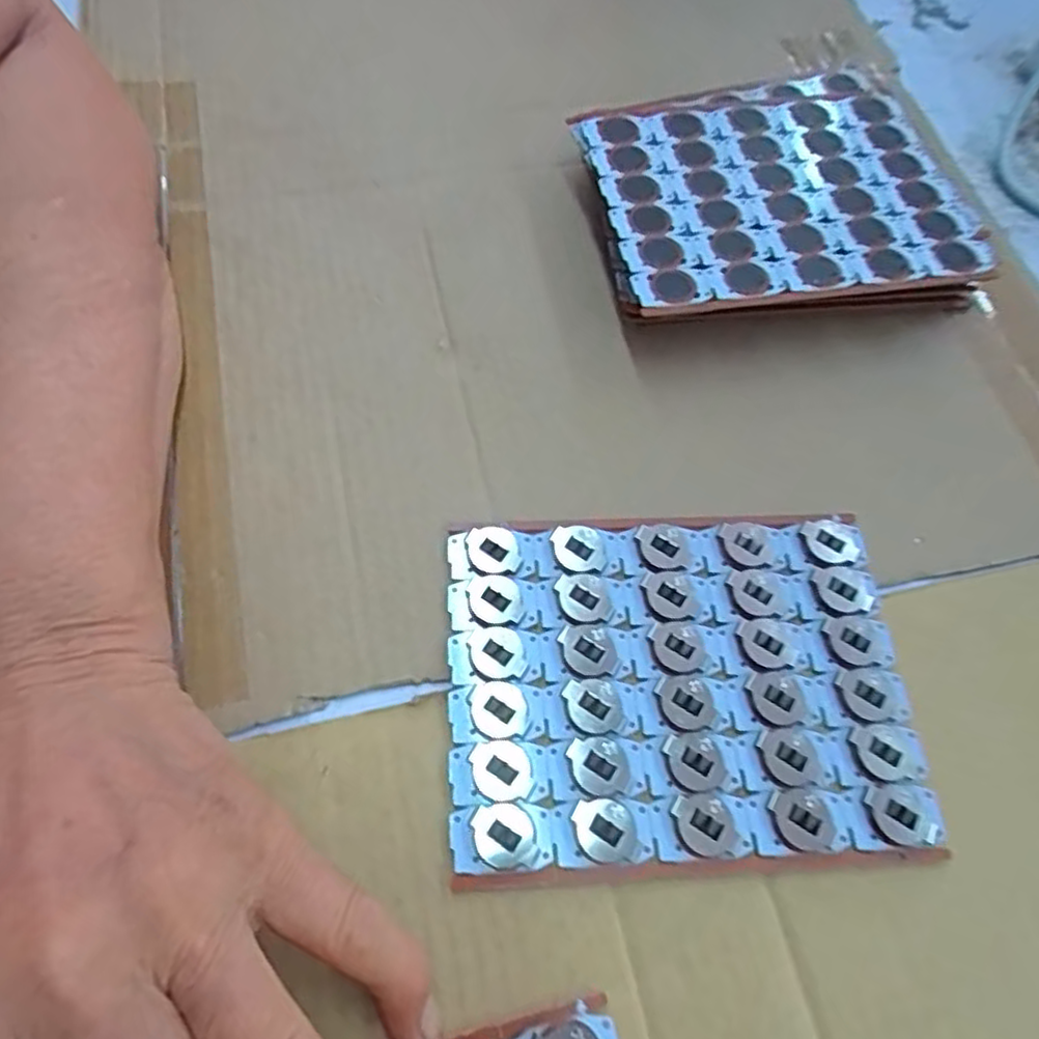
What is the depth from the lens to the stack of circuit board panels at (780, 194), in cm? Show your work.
Edges: (601, 237), (975, 211)
True size across the line of sight ≈ 16.5 cm
Size in pixels = √((975 - 601)² + (237 - 211)²) = 375 px
Focal length ≈ 710 px
Distance = focal length × true size / size in pixels = 710 × 16.5 / 375 = 31.2 cm
